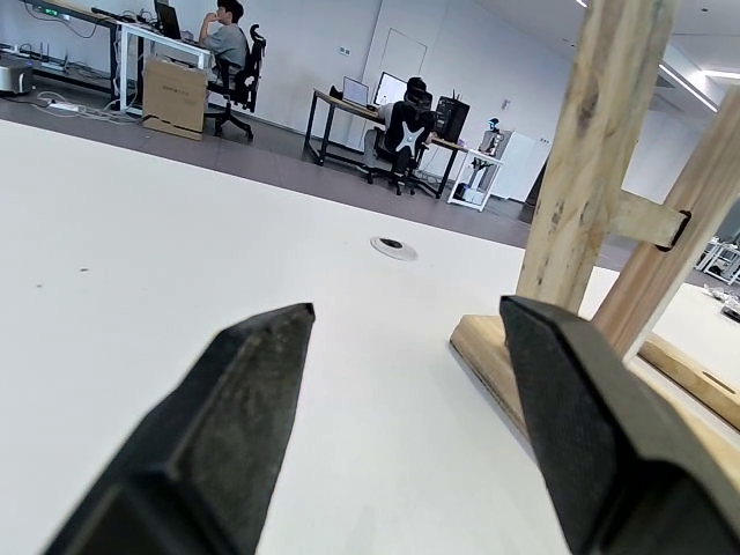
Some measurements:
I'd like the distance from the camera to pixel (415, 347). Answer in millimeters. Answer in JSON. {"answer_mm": 269}
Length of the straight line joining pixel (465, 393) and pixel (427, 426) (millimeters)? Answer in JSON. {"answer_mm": 49}
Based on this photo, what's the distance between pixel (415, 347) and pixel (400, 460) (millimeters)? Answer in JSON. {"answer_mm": 103}
